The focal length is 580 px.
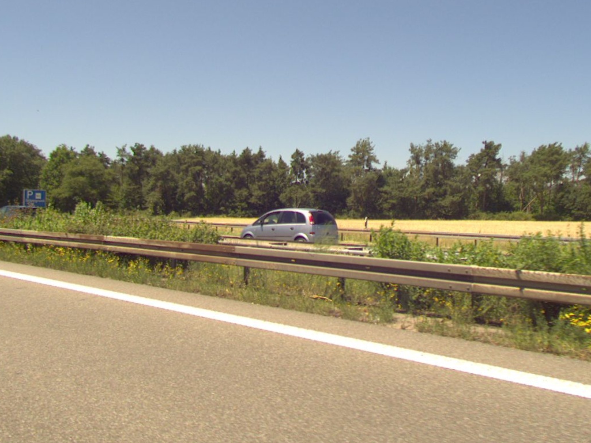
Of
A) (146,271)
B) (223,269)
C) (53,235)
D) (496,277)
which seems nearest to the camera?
(496,277)

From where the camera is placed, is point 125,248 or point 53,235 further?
point 53,235

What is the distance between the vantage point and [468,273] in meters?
6.56

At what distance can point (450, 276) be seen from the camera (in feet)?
22.2

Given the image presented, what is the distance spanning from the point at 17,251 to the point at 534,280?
1284cm

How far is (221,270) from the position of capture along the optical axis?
11059mm

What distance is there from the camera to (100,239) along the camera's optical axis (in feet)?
38.8

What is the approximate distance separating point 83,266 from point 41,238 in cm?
313

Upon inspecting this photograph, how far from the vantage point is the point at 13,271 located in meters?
12.0

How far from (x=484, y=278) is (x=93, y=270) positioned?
25.9ft

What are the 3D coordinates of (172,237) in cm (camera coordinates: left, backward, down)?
(235, -1099, 29)

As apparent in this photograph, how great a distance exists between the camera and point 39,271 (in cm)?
1208

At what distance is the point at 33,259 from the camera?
13.6 metres

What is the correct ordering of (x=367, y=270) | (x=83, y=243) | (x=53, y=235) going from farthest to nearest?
(x=53, y=235) > (x=83, y=243) > (x=367, y=270)

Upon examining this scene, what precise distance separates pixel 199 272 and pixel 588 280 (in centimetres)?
790

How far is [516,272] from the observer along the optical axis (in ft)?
20.3

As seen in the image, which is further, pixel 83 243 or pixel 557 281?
pixel 83 243

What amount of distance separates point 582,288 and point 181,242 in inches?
256

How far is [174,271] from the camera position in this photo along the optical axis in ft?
40.5

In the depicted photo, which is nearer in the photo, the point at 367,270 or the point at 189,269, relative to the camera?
the point at 367,270

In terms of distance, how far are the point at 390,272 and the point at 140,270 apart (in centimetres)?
597

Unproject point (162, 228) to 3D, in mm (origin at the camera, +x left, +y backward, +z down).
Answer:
(3043, -13242, 161)

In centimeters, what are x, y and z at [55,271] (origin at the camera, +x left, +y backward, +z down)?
(491, -1187, 99)
